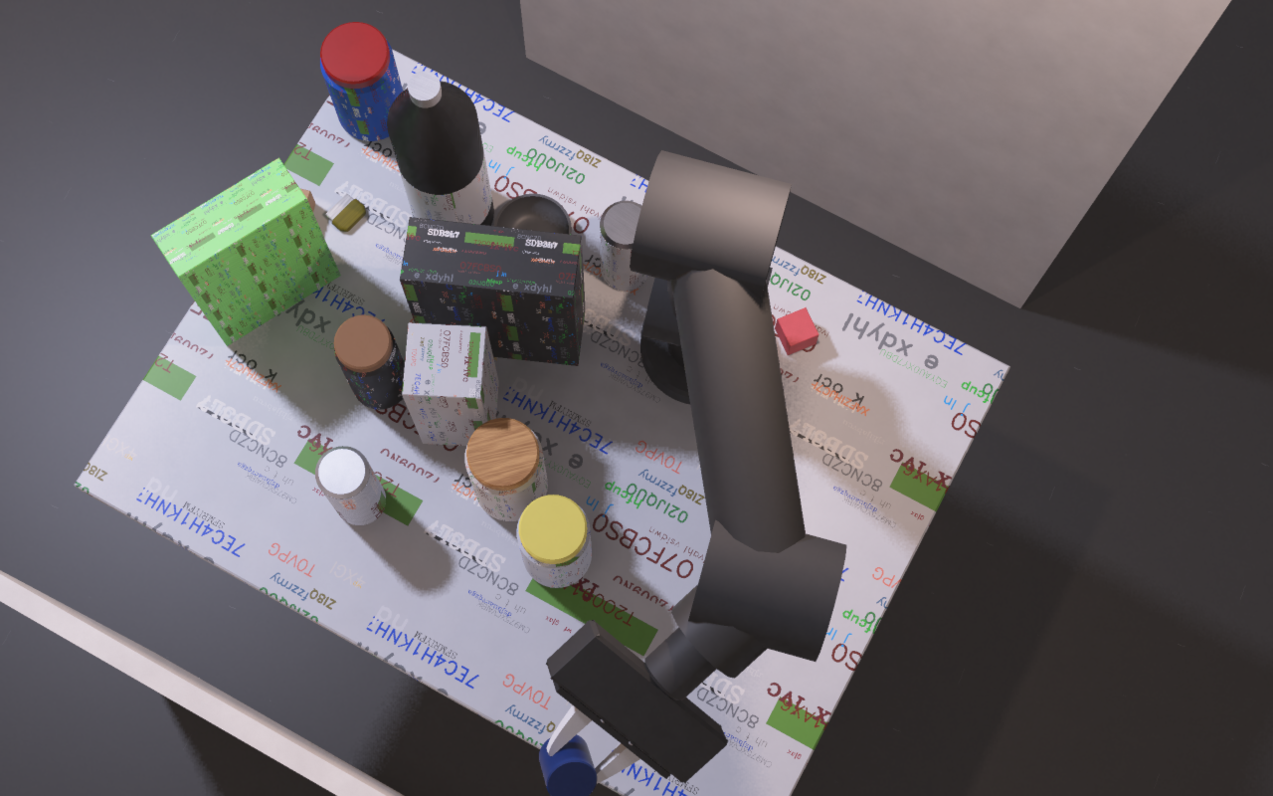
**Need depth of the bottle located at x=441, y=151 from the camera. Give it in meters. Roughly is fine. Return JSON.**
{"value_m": 1.7}

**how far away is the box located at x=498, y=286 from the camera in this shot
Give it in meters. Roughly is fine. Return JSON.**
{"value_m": 1.7}

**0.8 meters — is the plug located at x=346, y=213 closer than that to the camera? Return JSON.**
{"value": false}

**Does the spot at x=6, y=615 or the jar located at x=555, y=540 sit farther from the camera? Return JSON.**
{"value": "spot at x=6, y=615"}

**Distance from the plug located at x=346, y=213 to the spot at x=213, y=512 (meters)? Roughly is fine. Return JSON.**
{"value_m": 0.4}

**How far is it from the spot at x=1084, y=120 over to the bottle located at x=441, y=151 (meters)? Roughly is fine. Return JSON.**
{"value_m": 0.8}

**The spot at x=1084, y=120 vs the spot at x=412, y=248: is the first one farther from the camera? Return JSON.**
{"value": true}

